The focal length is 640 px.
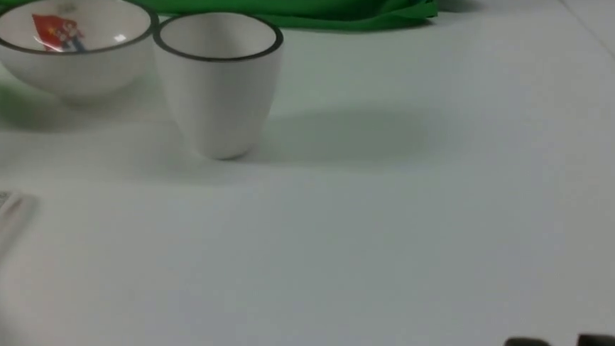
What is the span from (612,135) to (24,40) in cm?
44.0

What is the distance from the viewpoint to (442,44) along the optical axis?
629 millimetres

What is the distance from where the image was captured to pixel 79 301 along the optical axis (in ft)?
1.03

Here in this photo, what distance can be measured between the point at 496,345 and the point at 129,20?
0.37 meters

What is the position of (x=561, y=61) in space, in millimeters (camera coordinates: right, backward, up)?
(235, -600, 103)

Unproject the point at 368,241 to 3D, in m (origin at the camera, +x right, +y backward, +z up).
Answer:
(0.034, -0.361, -0.039)

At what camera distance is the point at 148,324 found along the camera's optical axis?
0.987 feet

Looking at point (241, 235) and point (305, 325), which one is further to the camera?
point (241, 235)

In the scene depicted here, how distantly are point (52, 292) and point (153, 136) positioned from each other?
16.0 cm

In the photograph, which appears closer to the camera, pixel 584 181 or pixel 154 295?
pixel 154 295

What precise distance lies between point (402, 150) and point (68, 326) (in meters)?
0.25

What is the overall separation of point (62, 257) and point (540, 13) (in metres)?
0.58

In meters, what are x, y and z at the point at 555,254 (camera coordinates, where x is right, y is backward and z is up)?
(0.139, -0.355, -0.046)

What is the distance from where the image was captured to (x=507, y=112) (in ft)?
1.66

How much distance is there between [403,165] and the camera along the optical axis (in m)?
0.43

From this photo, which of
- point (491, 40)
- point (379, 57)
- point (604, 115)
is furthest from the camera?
point (491, 40)

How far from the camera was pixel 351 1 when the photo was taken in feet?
2.11

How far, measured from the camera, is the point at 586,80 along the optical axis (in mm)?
566

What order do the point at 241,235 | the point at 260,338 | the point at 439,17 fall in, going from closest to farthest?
the point at 260,338, the point at 241,235, the point at 439,17

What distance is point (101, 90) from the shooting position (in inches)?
18.18

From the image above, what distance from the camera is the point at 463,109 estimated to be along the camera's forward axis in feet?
1.66

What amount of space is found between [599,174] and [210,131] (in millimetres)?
260
